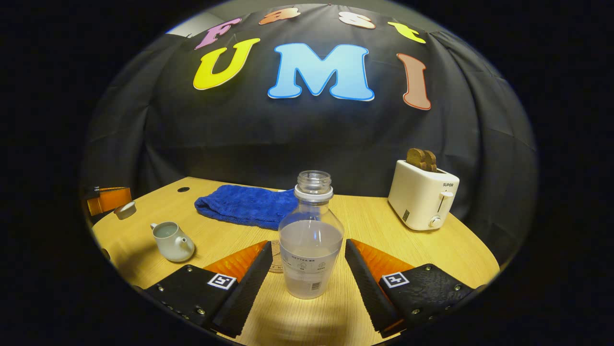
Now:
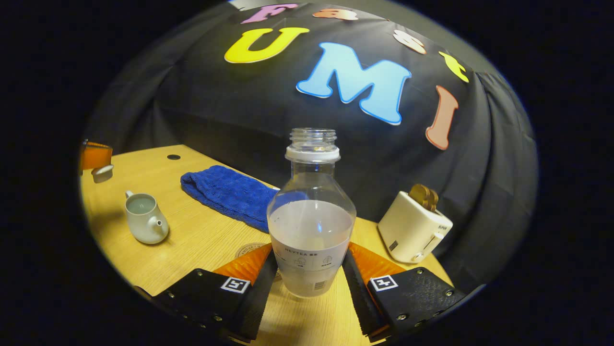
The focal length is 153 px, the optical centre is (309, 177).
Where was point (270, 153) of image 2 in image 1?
[268, 162]
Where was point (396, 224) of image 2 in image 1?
[404, 193]
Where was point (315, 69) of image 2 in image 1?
[279, 73]
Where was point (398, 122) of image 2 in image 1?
[372, 97]
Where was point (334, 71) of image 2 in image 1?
[296, 70]
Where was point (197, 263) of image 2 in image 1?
hidden
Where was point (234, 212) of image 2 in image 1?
[246, 219]
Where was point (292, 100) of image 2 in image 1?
[269, 108]
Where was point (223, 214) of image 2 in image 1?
[238, 224]
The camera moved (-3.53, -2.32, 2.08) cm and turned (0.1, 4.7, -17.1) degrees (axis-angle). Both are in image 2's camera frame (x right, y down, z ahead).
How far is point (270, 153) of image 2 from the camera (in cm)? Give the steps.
In image 1: (268, 162)
Lens distortion: small
Without the rotation = (268, 162) rotated by (-0.1, -4.7, 17.1) degrees = (261, 148)
Shift in x = 261 − 270 = -9 px, too small to triangulate
Depth ≈ 48.0 cm
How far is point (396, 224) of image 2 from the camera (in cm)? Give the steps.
In image 1: (404, 193)
Lens distortion: too large to triangulate
Depth ≈ 33.2 cm
